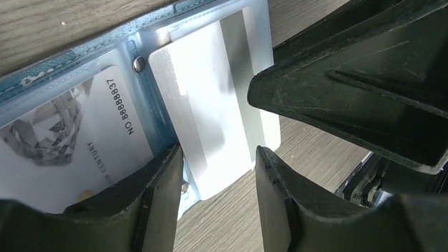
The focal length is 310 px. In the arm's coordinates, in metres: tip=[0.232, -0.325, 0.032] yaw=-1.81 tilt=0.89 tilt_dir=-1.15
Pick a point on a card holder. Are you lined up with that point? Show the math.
Card holder: pixel (34, 141)
Going straight down, the gripper lands at: (204, 145)
Error right in the picture ≈ -0.071 m
Error up in the picture ≈ 0.025 m
Picture right, in the arm's axes = (cos(yaw), sin(yaw)) = (cos(-1.81), sin(-1.81)) = (-0.237, -0.972)
Picture up, in the arm's axes = (-sin(yaw), cos(yaw)) = (0.972, -0.237)
Move = error right × picture right + error up × picture up = -0.071 × (-0.237, -0.972) + 0.025 × (0.972, -0.237) = (0.041, 0.063) m
Target = tip + move = (0.232, -0.325) + (0.041, 0.063) = (0.273, -0.262) m
Length of the move = √(0.041² + 0.063²) = 0.075 m
Lined up (within 0.02 m)? 0.075 ≥ 0.02, so no
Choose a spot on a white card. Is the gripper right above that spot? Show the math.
White card: pixel (63, 151)
Going straight down, the gripper lands at: (204, 145)
Error right in the picture ≈ -0.063 m
Error up in the picture ≈ 0.018 m
Picture right, in the arm's axes = (cos(yaw), sin(yaw)) = (cos(-1.81), sin(-1.81)) = (-0.237, -0.972)
Picture up, in the arm's axes = (-sin(yaw), cos(yaw)) = (0.972, -0.237)
Move = error right × picture right + error up × picture up = -0.063 × (-0.237, -0.972) + 0.018 × (0.972, -0.237) = (0.032, 0.057) m
Target = tip + move = (0.232, -0.325) + (0.032, 0.057) = (0.264, -0.268) m
Length of the move = √(0.032² + 0.057²) = 0.065 m
Lined up (within 0.02 m)? 0.065 ≥ 0.02, so no
